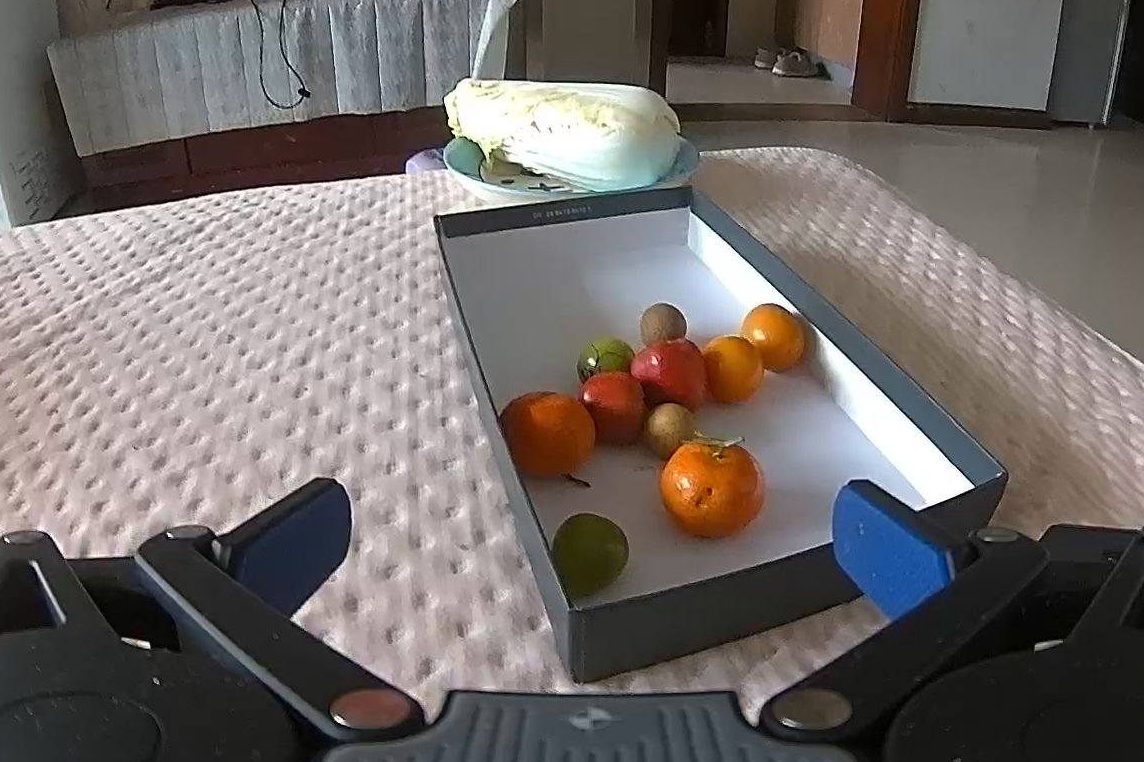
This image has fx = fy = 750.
The red apple seen at (670, 368) lies at roughly 328 mm from the camera.
The red apple seen at (670, 368) is roughly 33 mm across.
From the camera's viewpoint, the farther of the dark shallow box and the pink quilted cover seen at (103, 382) is the dark shallow box.
